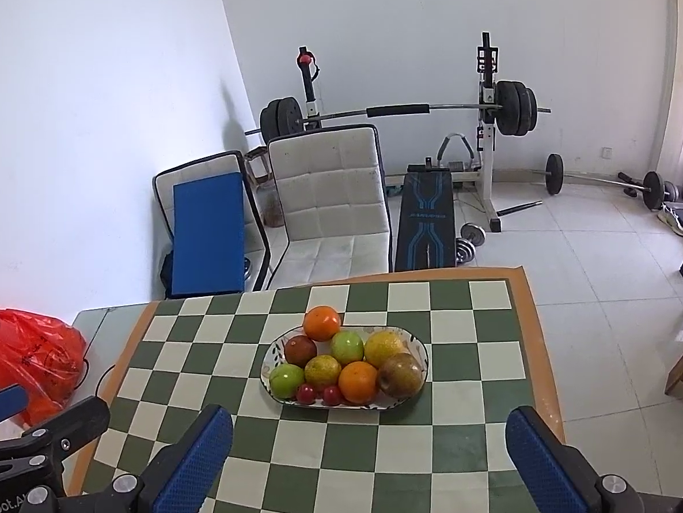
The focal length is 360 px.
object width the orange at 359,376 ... 5.7 centimetres
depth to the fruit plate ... 61.4 centimetres
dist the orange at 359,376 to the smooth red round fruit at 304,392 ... 8.7 centimetres
